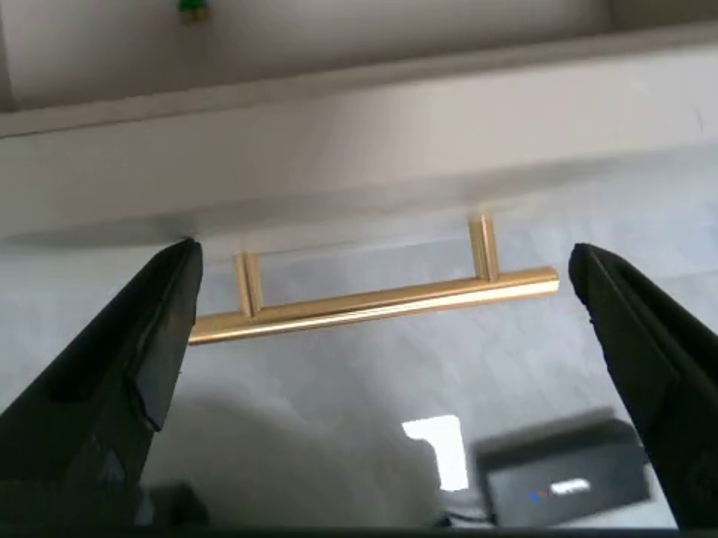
Can you estimate how far the spot at (268, 475) is from the spot at (261, 444)? Report lengths in inches. 1.8 inches
For this image, determine the depth of the spot at (503, 422). Report lengths in inches. 26.5 inches
Report the depth value at the spot at (317, 467). Report lengths in inches. 26.0 inches
The spot at (268, 475) is how far from the camera? Report lengths in inches. 25.7 inches
need distance the spot at (693, 220) to the spot at (503, 422)
Report lengths in inches. 15.0 inches
Estimate the distance between the camera and the spot at (419, 492). Report lengths in inches. 27.1 inches
What is the distance between the camera and the spot at (326, 453)? Report lengths in inches. 25.9 inches
Depth estimate for the spot at (261, 444), please. Report lengths in inches. 25.6 inches
